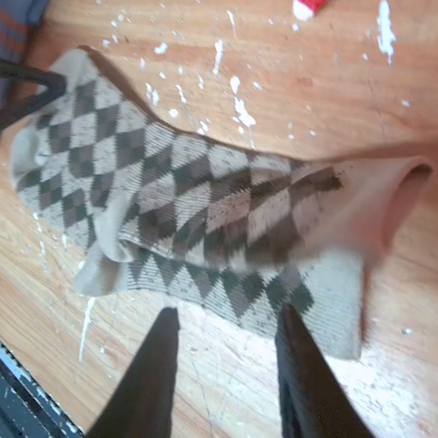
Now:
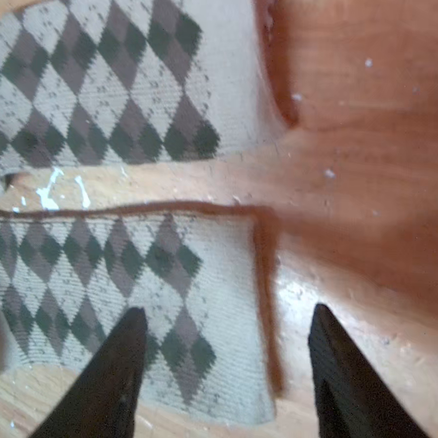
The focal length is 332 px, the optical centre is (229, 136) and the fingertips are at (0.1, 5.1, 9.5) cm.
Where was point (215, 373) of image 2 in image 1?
[311, 314]
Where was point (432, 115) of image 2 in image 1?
out of view
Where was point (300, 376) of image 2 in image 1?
[382, 317]
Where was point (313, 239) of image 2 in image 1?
[407, 207]
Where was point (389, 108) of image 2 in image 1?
out of view
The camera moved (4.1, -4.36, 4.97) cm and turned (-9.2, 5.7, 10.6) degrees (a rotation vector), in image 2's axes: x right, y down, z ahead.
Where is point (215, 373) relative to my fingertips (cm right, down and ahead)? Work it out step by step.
Match in image 1: (311, 314)
Lens distortion: small
Corrected for the turn = (311, 314) rotated by (9.2, -5.7, -10.6) degrees = (297, 234)
Parallax in y = 234 − 373 = -139 px
Pixels from centre = 234 − 136 = 98 px
Depth = (focal length × move down − pixels from centre × move ahead) ÷ parallax = (332 × (-4.36) − 98 × 4.97) ÷ (-139) = (-1447.52 − 487.06) ÷ (-139) = -1934.58 ÷ (-139) = 13.9 cm
Right of the camera ≈ -0.6 cm
Down from the camera ≈ 9.2 cm
From the fingertips = (right, down, depth) − fingertips = (-0.6, 9.2, 13.9) − (0.1, 5.1, 9.5) = (-0.7, 4.1, 4.4) cm
If I closed now, would that point be between the fingertips? no
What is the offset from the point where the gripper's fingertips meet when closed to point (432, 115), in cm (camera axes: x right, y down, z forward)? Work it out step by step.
Match in image 1: out of view, so can't triangulate
Estimated depth ≈ 10.1 cm
Right of the camera = (x − centre x) × depth ÷ focal length = (432 − 229) × 10.1 ÷ 332 = 6.2 cm
Down from the camera = (y − centre y) × depth ÷ focal length = (115 − 136) × 10.1 ÷ 332 = -0.6 cm
From the fingertips = (right, down, depth) − fingertips = (6.2, -0.6, 10.1) − (0.1, 5.1, 9.5) = (6.1, -5.7, 0.6) cm
If I closed now, would that point be between the fingertips? no
